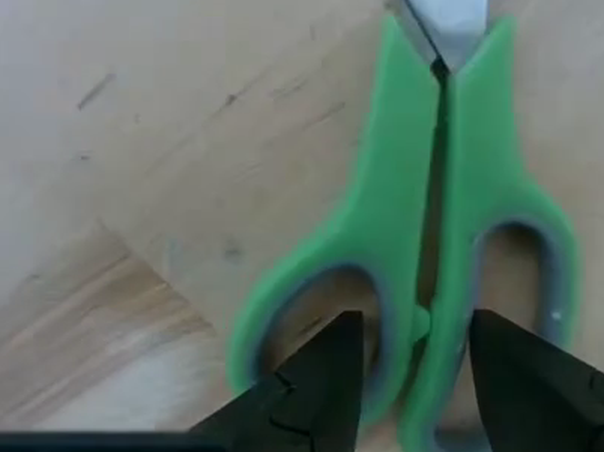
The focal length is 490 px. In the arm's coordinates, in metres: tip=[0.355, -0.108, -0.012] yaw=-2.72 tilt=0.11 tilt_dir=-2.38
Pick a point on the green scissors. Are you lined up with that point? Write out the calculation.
Green scissors: pixel (367, 239)
Going straight down, the gripper lands at: (418, 328)
Error right in the picture ≈ -0.012 m
Error up in the picture ≈ 0.024 m
Picture right, in the arm's axes = (cos(yaw), sin(yaw)) = (cos(-2.72), sin(-2.72)) = (-0.912, -0.409)
Picture up, in the arm's axes = (-sin(yaw), cos(yaw)) = (0.409, -0.912)
Move = error right × picture right + error up × picture up = -0.012 × (-0.912, -0.409) + 0.024 × (0.409, -0.912) = (0.021, -0.017) m
Target = tip + move = (0.355, -0.108) + (0.021, -0.017) = (0.376, -0.125) m
Distance to move = √(0.021² + (-0.017)²) = 0.027 m
Lined up (within 0.02 m)? 0.027 ≥ 0.02, so no
